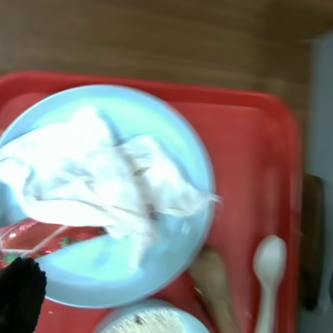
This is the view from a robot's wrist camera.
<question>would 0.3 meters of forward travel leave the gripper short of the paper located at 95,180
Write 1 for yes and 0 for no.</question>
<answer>0</answer>
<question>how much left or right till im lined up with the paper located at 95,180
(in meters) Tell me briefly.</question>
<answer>About 0.079 meters left.</answer>
